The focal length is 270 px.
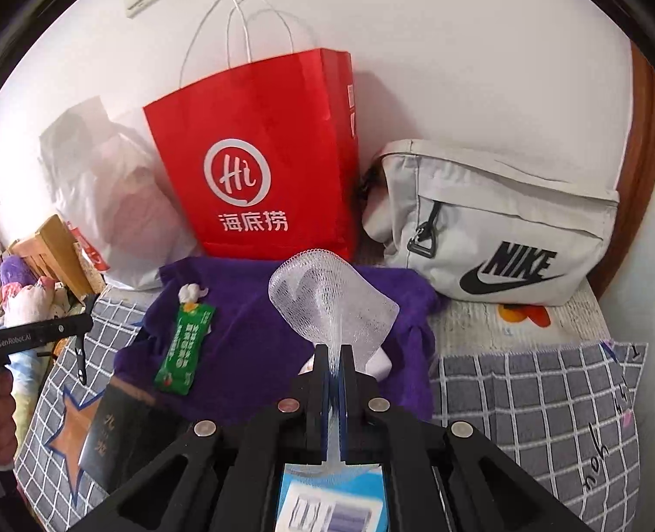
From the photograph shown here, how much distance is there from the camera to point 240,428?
0.068 metres

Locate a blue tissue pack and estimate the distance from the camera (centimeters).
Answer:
[332, 509], 11.6 centimeters

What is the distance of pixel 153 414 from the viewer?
18.3 centimetres

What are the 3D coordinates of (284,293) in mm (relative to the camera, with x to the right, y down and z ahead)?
(-23, 15, 141)

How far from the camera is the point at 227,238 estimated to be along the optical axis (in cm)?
34.8

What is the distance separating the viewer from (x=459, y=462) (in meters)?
0.048

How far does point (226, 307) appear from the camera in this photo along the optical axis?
330 mm

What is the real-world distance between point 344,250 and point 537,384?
0.279 metres

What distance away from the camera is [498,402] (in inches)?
7.80

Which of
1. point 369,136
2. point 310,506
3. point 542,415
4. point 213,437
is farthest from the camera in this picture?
point 369,136

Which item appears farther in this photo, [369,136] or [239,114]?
[369,136]

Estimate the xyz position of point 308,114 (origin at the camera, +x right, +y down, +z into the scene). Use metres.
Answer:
(-0.018, -0.140, 0.218)

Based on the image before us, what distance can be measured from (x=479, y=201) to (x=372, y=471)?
0.831ft

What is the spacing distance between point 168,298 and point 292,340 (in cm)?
19.3

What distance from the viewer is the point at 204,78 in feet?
0.652

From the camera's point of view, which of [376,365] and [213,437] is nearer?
[213,437]

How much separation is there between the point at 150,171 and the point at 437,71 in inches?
18.43

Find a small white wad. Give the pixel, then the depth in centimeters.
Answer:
[192,292], 33.5 centimeters

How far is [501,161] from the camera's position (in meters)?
0.220

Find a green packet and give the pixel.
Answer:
(184, 349)

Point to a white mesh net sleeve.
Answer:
[332,301]

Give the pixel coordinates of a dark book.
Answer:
(120, 430)

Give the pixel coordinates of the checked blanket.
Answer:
(544, 414)
